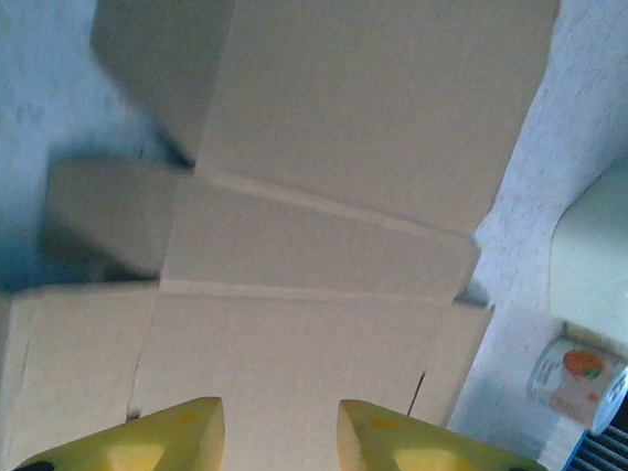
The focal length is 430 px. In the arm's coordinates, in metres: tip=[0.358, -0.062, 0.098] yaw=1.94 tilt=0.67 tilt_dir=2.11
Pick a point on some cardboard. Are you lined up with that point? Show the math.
Cardboard: at (386, 107)
Spot straight below the gripper: (139, 293)
Gap right in the picture: about 0.128 m
Gap up in the picture: about 0.061 m
Picture right, in the arm's axes = (cos(yaw), sin(yaw)) = (cos(1.94), sin(1.94)) = (-0.361, 0.933)
Picture up, in the arm's axes = (-sin(yaw), cos(yaw)) = (-0.933, -0.361)
Move = gap right * picture right + gap up * picture up = 0.128 * (-0.361, 0.933) + 0.061 * (-0.933, -0.361) = (-0.103, 0.097) m
Goal = tip + move = (0.358, -0.062) + (-0.103, 0.097) = (0.255, 0.035) m
Length of the move = sqrt((-0.103)^2 + 0.097^2) = 0.141 m
Lined up (within 0.02 m)? 0.141 >= 0.02, so no
